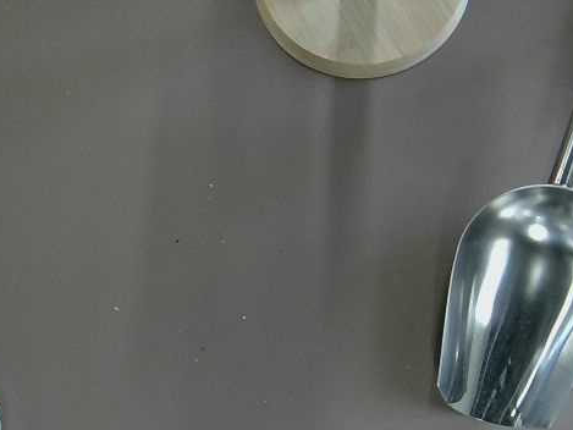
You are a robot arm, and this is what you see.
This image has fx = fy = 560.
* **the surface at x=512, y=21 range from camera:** 38.8 cm
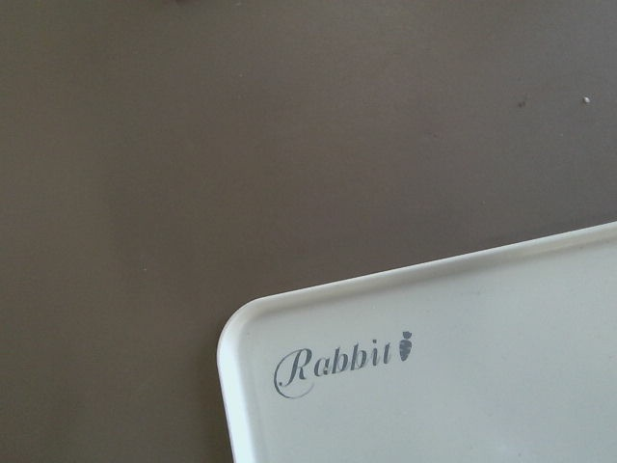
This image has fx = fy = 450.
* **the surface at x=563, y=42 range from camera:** 27.8 cm
